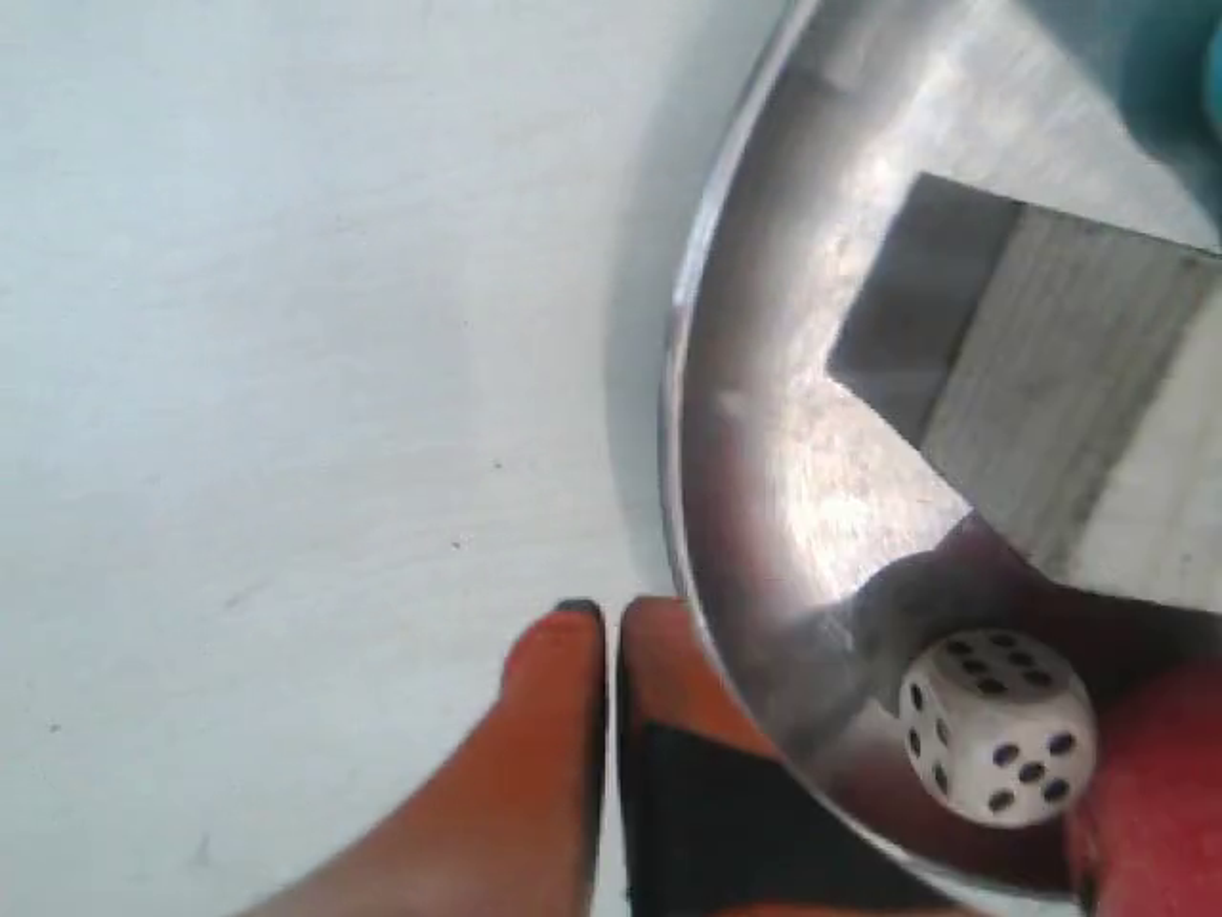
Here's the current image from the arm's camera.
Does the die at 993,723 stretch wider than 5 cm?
no
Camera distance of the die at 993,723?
Depth: 17.4 cm.
